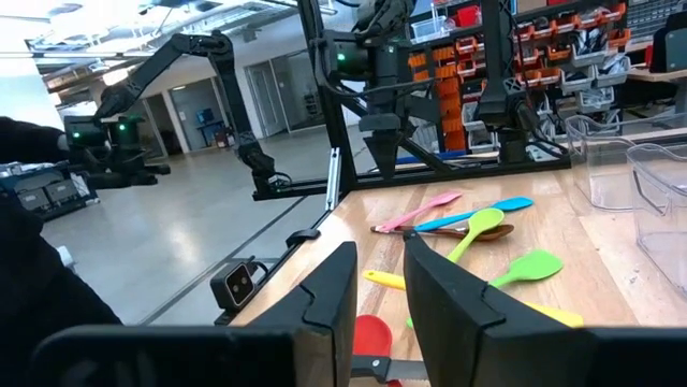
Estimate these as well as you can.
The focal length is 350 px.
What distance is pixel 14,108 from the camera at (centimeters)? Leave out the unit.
448.1

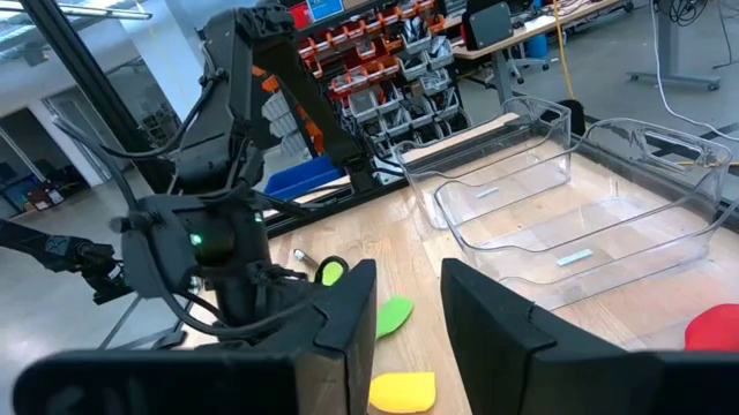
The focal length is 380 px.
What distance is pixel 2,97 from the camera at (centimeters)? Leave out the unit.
444.1

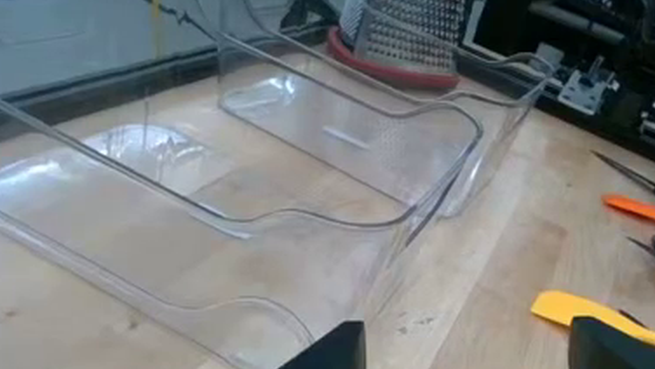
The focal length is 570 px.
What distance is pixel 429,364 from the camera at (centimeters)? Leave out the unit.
29.5

